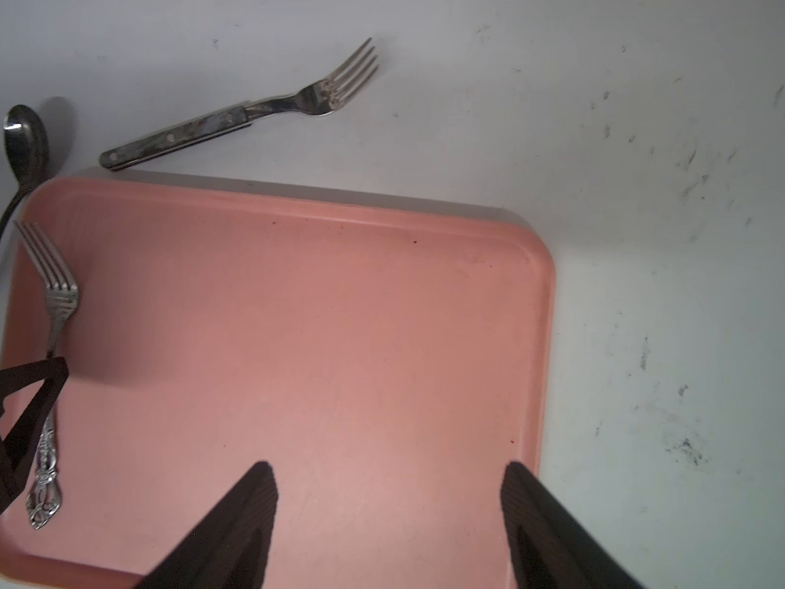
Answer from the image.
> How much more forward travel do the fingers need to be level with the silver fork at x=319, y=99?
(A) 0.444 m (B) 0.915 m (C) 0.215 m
(C)
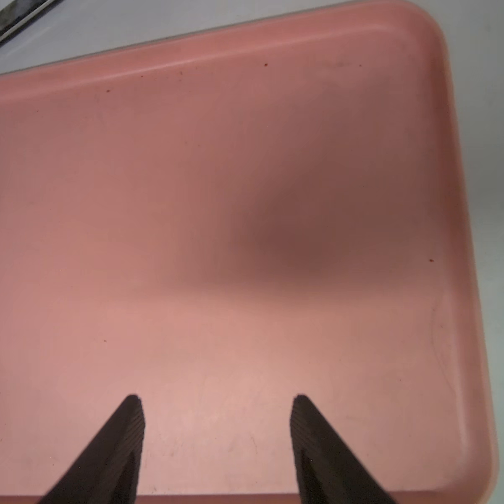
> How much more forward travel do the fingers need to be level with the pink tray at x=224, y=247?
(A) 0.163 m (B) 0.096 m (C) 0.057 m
(B)
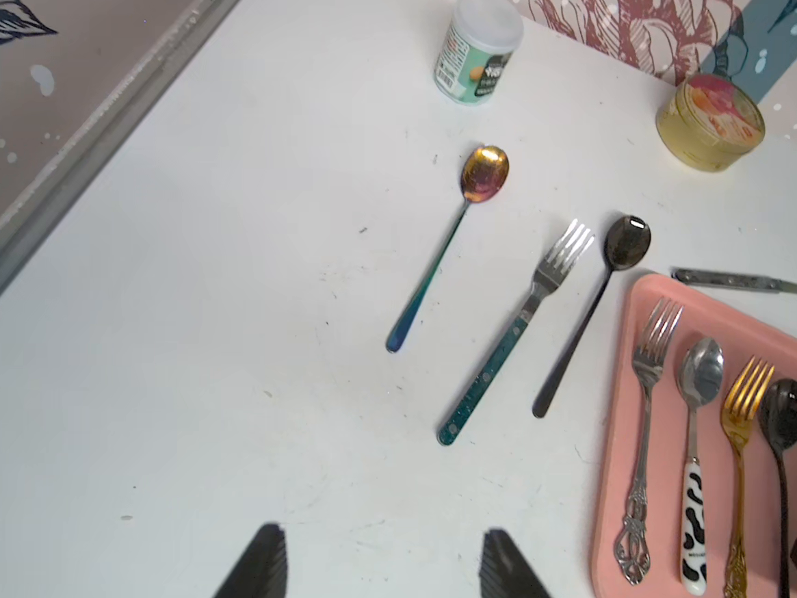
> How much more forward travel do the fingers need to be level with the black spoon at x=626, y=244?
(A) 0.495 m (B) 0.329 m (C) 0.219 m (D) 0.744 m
(B)
